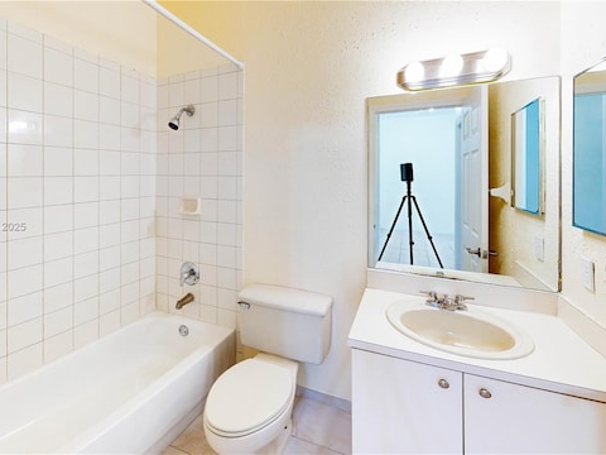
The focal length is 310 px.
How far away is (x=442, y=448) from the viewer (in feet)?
3.63

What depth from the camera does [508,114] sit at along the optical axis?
4.94ft

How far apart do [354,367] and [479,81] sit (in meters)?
1.34

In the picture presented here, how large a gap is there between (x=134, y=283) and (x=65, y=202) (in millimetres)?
710

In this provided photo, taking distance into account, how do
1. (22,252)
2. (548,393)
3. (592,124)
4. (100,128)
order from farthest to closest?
(100,128) > (22,252) > (592,124) > (548,393)

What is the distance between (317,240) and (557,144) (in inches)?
43.9

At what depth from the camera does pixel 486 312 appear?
145 centimetres

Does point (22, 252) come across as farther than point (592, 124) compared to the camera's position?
Yes

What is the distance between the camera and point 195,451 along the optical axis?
4.95 feet

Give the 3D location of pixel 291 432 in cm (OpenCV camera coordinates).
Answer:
(-8, 108, 166)

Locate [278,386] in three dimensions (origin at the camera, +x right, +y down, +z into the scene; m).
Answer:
(-0.13, 0.75, 1.48)

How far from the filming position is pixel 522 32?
146cm

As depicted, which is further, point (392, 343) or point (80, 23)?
point (80, 23)

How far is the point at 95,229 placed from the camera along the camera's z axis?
178 centimetres

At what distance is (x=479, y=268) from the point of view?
1.57 meters

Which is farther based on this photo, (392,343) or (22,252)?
(22,252)

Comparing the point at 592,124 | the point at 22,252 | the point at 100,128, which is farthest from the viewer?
the point at 100,128

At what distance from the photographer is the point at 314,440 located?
5.36ft

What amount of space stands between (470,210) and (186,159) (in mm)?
1699

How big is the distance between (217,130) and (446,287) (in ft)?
5.16

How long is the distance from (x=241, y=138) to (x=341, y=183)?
2.26 feet

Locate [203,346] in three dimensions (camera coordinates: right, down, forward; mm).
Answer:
(-593, 702, 1795)

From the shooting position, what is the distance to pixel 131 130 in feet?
6.50
